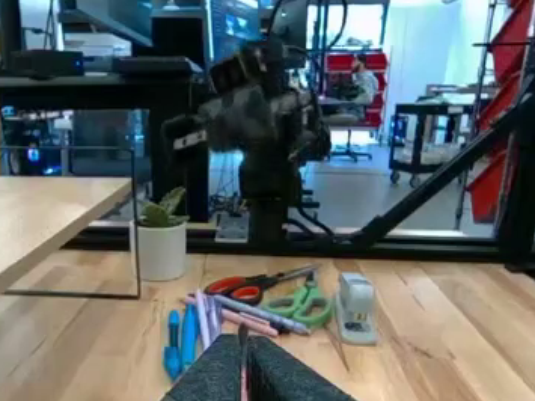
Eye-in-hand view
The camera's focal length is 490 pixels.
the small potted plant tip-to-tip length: 110 mm.
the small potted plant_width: 65 mm.
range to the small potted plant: 639 mm.
